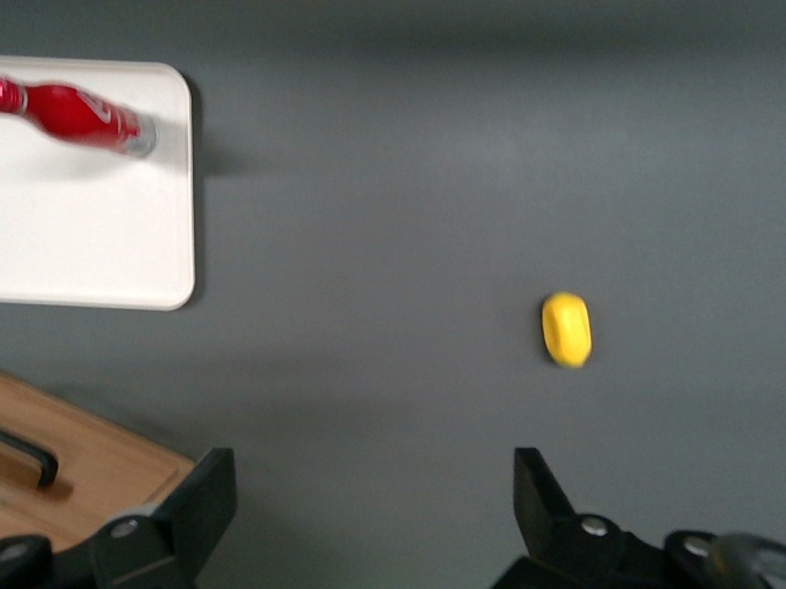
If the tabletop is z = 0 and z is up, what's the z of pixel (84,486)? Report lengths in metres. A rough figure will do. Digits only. 0.13
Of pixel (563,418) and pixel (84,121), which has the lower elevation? pixel (563,418)
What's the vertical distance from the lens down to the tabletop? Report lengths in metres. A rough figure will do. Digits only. 0.54
